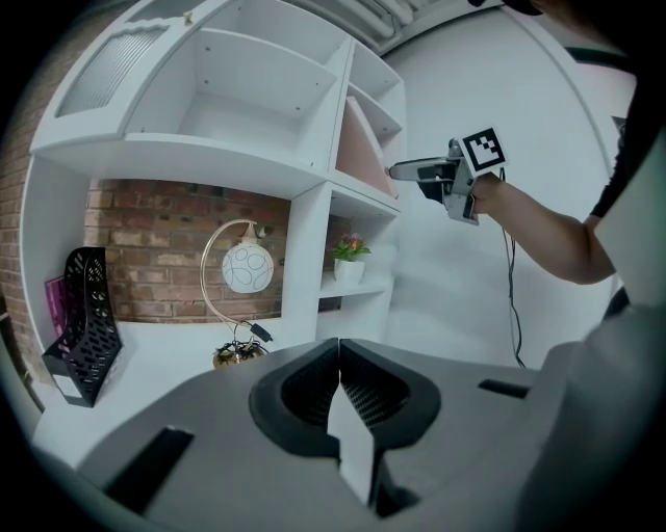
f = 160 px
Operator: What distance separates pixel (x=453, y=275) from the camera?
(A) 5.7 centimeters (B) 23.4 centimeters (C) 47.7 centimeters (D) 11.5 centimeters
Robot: C
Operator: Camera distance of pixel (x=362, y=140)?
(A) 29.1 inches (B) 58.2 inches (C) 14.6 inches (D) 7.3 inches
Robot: C
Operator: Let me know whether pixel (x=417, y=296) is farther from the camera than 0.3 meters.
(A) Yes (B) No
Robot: A
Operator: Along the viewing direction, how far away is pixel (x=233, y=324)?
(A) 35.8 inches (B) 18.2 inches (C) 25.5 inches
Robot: B
